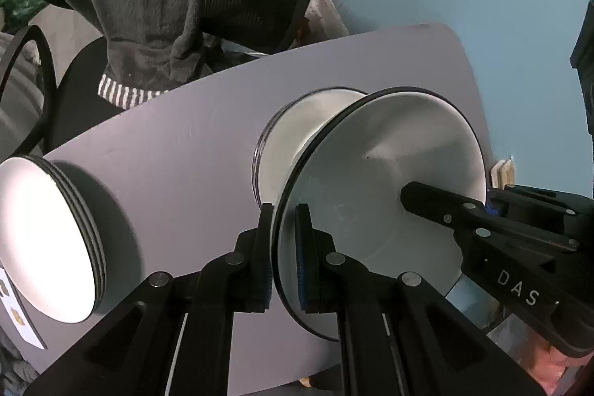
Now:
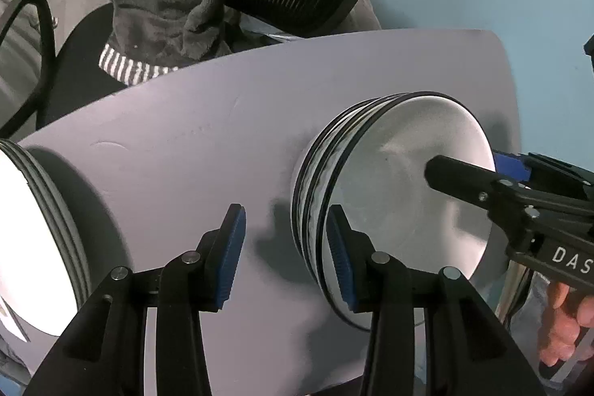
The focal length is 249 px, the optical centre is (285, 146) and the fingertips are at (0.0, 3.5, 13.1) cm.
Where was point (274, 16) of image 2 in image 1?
[244, 37]
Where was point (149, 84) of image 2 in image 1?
[147, 104]
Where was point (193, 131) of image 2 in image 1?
[185, 137]
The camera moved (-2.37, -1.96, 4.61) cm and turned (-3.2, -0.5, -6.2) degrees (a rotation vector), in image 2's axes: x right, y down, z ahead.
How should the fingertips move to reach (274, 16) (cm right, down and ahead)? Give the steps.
Match in image 1: (244, 37)
Lens distortion: too large to triangulate
Estimated depth ≈ 26.8 cm
Right of the camera ≈ -1.3 cm
Down from the camera ≈ -15.5 cm
Offset = (right, down, depth) − fingertips = (-1.3, -15.5, 26.8) − (0.0, 3.5, 13.1) = (-1.3, -19.0, 13.7) cm
Between the fingers? no
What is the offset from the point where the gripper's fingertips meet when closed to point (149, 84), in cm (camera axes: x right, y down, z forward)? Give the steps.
Match in image 1: (147, 104)
Lens distortion: too large to triangulate
Estimated depth ≈ 14.8 cm
Right of the camera ≈ -9.3 cm
Down from the camera ≈ -4.2 cm
Offset = (right, down, depth) − fingertips = (-9.3, -4.2, 14.8) − (0.0, 3.5, 13.1) = (-9.3, -7.7, 1.7) cm
Between the fingers? no
